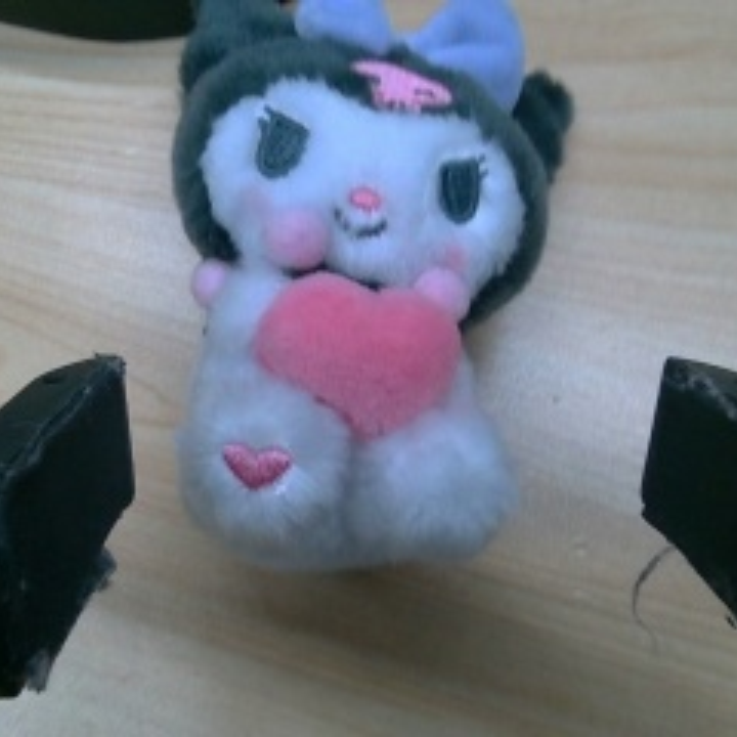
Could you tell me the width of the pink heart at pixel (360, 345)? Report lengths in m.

0.028 m

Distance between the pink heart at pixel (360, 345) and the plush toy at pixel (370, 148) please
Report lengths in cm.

3.6 cm

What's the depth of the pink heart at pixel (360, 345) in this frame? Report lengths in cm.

9.6 cm

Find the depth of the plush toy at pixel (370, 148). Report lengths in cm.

11.0 cm

